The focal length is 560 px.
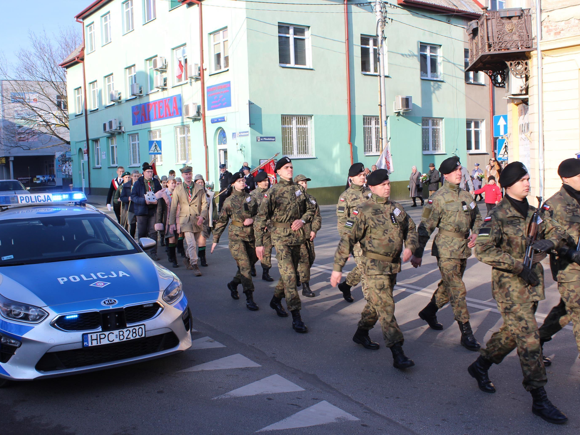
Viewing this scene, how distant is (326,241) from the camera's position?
13725 millimetres

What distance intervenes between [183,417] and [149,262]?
184 cm

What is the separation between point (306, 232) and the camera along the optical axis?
6.74 meters

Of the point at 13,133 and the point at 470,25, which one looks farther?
the point at 13,133

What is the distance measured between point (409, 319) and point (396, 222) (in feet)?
6.30

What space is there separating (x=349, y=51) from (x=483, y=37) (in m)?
10.2

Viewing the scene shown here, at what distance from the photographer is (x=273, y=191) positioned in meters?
6.72

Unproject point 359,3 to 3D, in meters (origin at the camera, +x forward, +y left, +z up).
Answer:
(24.03, -3.00, 9.15)

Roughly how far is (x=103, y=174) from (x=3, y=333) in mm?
31712

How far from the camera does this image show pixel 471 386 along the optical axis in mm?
4478

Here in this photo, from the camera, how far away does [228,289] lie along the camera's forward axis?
28.1 ft

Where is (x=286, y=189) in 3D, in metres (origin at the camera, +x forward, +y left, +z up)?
(6.75, 0.04, 0.33)

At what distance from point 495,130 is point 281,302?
10.1 m

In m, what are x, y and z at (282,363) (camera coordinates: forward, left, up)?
(5.15, 0.07, -1.33)

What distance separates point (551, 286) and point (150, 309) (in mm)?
5959

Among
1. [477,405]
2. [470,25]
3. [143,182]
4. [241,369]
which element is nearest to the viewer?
[477,405]

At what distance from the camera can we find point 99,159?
35735 millimetres

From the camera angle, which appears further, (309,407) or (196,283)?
(196,283)

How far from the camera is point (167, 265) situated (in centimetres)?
1098

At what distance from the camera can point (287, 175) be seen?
6729 mm

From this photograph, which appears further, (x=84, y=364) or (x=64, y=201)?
(x=64, y=201)

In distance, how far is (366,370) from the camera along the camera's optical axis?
495cm

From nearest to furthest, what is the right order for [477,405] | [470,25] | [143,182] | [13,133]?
1. [477,405]
2. [143,182]
3. [470,25]
4. [13,133]
